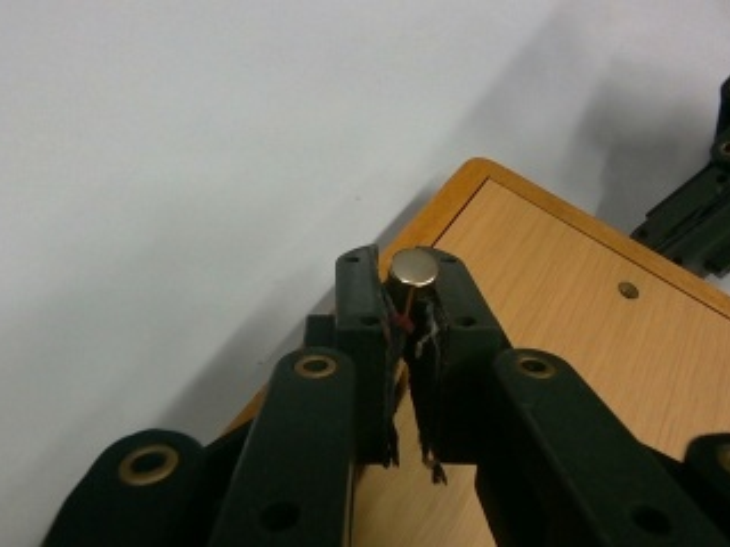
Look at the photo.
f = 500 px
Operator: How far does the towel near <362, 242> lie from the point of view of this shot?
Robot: The camera can't see the towel from here.
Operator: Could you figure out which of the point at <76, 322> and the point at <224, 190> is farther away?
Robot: The farther one is the point at <224, 190>.
